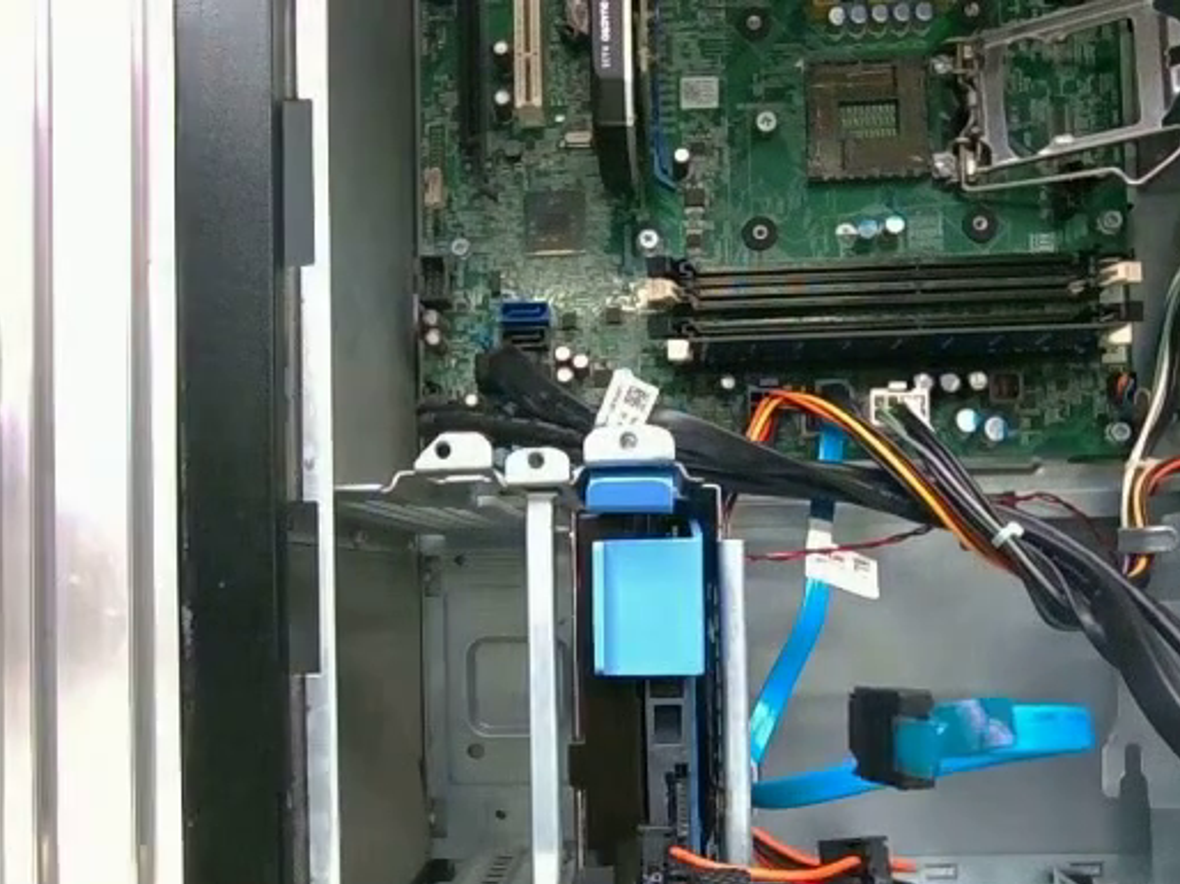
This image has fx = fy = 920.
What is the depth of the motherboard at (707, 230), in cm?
31.4
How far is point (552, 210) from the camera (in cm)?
31.7
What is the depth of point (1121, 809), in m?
0.317
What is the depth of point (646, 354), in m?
0.315
